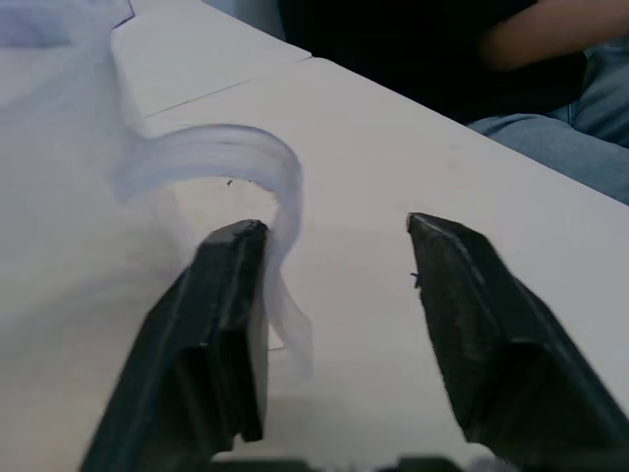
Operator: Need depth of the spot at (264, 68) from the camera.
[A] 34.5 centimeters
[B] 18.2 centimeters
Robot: A
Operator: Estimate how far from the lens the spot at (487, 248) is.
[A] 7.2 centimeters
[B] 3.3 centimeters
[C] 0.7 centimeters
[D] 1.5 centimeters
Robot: A
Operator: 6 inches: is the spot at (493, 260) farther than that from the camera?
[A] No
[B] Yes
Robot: A
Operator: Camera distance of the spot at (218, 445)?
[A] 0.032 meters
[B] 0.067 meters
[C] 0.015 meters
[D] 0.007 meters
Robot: B
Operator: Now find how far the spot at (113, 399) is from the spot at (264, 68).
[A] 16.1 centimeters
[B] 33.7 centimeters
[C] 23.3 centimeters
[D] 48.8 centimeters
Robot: B
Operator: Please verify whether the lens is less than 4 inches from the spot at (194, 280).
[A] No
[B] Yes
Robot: B
